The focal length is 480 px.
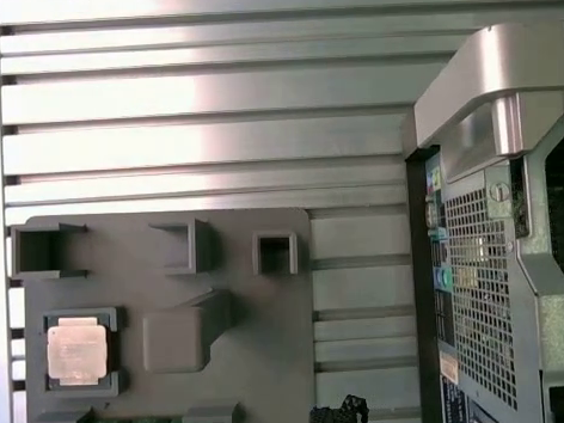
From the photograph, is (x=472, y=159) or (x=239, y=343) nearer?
(x=472, y=159)

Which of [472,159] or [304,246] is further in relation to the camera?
[304,246]

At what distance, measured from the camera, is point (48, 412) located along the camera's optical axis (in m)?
0.351

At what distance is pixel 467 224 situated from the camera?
270 mm

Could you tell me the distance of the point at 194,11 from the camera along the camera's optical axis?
387mm

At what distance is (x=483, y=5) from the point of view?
379 mm

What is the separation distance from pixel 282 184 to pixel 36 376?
23.8cm

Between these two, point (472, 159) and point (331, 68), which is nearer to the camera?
point (472, 159)

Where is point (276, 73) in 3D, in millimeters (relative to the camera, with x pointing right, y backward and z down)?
(-4, -380, -108)

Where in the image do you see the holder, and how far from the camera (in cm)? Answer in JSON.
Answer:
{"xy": [255, 357], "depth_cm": 35.6}

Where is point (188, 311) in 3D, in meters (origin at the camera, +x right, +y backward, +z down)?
(-0.044, -0.224, 0.047)

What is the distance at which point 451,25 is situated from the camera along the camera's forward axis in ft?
1.242

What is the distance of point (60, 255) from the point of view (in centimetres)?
36.9

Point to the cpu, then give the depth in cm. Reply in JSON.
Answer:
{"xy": [79, 348], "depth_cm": 34.6}

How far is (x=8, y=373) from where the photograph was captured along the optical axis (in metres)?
0.369

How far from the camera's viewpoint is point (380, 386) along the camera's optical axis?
0.356m

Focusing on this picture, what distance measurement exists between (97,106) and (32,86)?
54 millimetres

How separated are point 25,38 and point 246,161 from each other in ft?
0.663

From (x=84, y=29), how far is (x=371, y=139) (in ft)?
0.800
